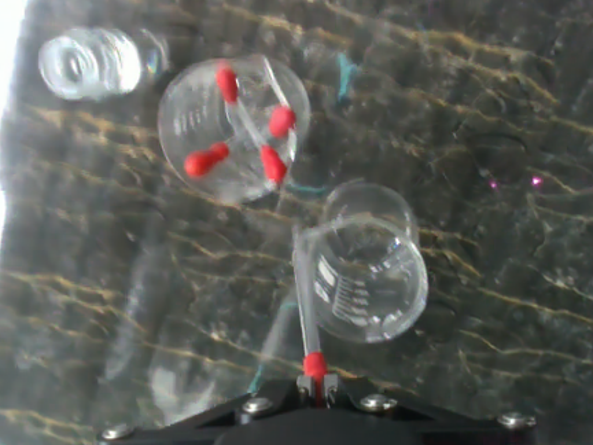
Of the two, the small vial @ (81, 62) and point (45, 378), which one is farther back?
Point (45, 378)
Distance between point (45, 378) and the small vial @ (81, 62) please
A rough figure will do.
31 centimetres
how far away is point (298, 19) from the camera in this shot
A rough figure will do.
45 centimetres
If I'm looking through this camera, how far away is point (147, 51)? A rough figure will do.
48 centimetres
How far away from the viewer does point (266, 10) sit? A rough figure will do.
46 centimetres
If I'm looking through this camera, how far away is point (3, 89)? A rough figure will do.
50 centimetres
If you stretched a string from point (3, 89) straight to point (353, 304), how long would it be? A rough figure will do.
32 centimetres
